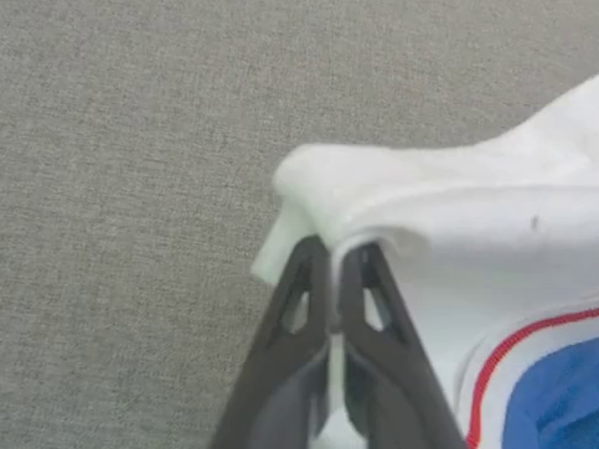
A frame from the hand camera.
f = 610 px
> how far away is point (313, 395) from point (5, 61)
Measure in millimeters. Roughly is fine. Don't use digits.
Two hundred sixteen millimetres.
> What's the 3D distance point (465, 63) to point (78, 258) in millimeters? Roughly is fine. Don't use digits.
One hundred ninety-seven millimetres.
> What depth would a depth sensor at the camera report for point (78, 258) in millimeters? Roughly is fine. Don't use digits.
One hundred ninety-six millimetres.
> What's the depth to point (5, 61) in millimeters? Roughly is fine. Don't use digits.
Two hundred thirty-seven millimetres.
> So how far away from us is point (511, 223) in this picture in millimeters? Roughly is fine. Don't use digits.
One hundred eighteen millimetres.
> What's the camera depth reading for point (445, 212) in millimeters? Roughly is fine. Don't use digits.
One hundred twelve millimetres.
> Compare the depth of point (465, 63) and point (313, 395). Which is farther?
Point (465, 63).
